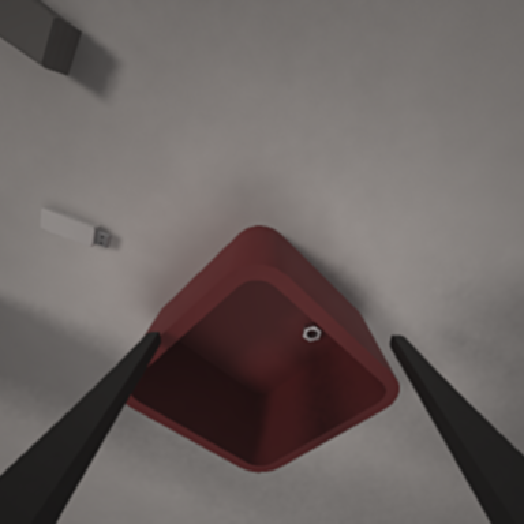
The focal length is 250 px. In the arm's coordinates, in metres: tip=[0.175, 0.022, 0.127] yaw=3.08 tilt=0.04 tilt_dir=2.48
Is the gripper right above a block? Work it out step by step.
Block: at (27, 29)
Spot straight below the gripper: (272, 280)
Offset right in the image ~ -0.086 m
Offset up in the image ~ 0.107 m
Image right, in the arm's axes = (cos(yaw), sin(yaw)) = (cos(3.08), sin(3.08)) = (-0.998, 0.062)
Image up, in the arm's axes = (-sin(yaw), cos(yaw)) = (-0.062, -0.998)
Move = offset right * image right + offset up * image up = -0.086 * (-0.998, 0.062) + 0.107 * (-0.062, -0.998) = (0.079, -0.112) m
New position = tip + move = (0.175, 0.022) + (0.079, -0.112) = (0.254, -0.090) m
Length of the move = sqrt(0.079**2 + (-0.112)**2) = 0.137 m
Lined up (within 0.02 m)? 0.137 >= 0.02, so no
